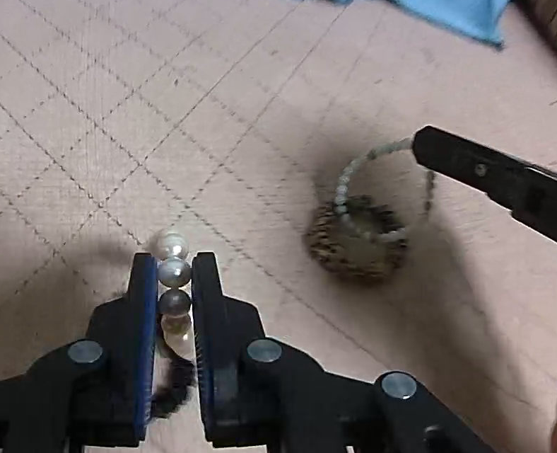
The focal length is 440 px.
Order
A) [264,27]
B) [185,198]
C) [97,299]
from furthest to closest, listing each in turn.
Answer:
1. [264,27]
2. [185,198]
3. [97,299]

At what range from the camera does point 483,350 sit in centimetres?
25.0

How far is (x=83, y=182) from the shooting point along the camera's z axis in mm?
205

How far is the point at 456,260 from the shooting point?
0.898 ft

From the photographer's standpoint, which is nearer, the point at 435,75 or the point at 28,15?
the point at 28,15

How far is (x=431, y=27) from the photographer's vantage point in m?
0.407

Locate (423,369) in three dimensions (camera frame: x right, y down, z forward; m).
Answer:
(0.085, 0.083, 0.231)

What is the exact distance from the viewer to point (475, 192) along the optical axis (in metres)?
0.310

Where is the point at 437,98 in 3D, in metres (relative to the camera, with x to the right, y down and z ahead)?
(0.141, -0.102, 0.346)

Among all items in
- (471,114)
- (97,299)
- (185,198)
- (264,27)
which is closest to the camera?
(97,299)

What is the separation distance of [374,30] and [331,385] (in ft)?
1.190

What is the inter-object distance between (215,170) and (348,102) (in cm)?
12.2

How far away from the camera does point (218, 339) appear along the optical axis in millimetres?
87

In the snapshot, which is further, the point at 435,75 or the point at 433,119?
the point at 435,75

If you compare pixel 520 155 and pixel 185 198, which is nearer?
pixel 185 198

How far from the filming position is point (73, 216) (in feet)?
0.642

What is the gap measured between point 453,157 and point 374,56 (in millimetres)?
191

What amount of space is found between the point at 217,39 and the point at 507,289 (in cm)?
27.4

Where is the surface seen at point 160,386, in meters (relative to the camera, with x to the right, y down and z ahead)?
(-0.048, 0.072, 0.179)

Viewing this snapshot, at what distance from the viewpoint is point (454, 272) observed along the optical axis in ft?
0.881

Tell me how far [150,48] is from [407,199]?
0.199 meters

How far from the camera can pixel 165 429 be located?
17.1 centimetres

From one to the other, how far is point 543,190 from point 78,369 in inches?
5.72
